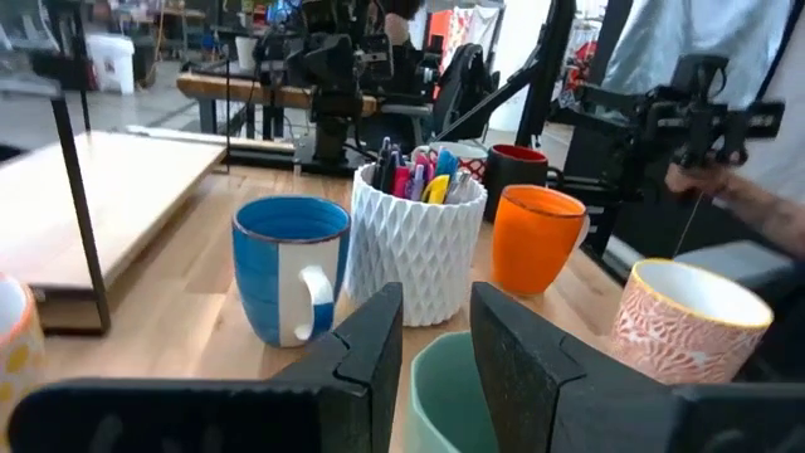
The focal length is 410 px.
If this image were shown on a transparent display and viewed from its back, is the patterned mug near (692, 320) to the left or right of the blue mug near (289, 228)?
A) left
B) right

A

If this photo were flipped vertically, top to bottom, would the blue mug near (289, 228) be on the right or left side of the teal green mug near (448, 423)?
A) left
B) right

A

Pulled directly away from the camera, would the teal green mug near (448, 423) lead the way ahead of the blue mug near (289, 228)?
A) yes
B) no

B

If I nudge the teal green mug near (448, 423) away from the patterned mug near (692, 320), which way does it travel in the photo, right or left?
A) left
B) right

A

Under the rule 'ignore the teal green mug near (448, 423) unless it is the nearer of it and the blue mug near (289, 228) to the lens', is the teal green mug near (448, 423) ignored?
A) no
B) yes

A

